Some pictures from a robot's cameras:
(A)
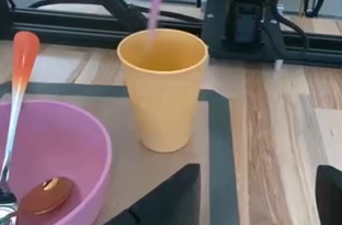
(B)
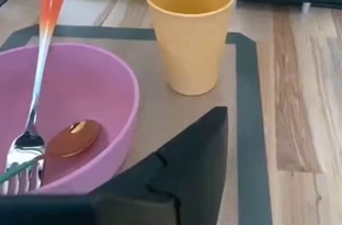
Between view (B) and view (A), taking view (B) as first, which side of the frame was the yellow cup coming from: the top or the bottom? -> the top
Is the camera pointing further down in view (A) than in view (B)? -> no
